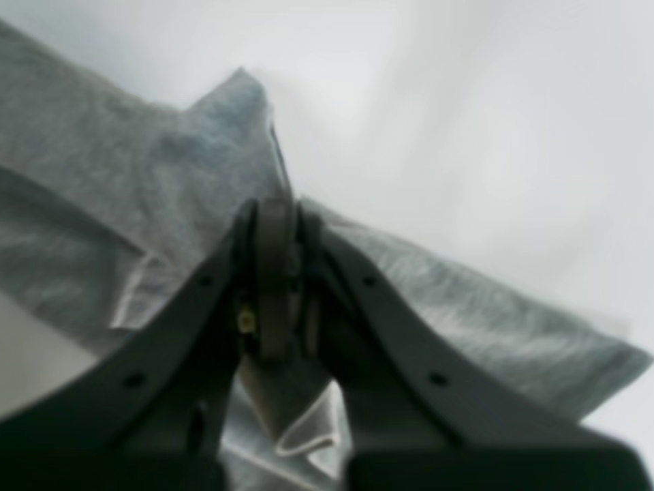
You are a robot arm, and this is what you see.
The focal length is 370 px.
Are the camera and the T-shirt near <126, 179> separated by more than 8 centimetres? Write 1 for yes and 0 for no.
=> 1
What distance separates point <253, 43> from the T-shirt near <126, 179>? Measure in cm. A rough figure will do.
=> 10
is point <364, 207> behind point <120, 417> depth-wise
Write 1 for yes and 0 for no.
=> 1
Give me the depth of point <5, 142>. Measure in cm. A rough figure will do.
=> 18
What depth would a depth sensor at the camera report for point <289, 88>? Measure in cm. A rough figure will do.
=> 21
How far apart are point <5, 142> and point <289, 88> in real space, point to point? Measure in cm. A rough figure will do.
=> 16
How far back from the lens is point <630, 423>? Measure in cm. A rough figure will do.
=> 20
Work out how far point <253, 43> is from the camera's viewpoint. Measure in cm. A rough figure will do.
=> 21
